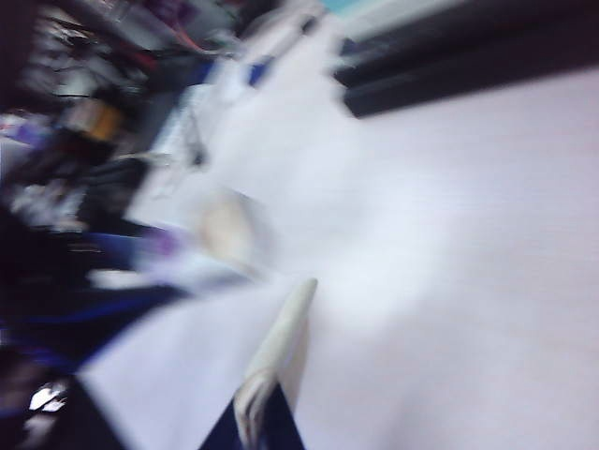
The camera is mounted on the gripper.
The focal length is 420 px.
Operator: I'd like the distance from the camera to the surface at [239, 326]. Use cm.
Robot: 34.9 cm
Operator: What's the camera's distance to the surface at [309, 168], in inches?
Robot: 15.2 in
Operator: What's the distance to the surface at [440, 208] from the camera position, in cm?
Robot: 25.8 cm
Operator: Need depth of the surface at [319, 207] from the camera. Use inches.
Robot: 13.7 in
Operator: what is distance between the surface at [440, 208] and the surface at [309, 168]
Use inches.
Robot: 6.1 in
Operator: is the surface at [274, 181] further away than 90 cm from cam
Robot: no
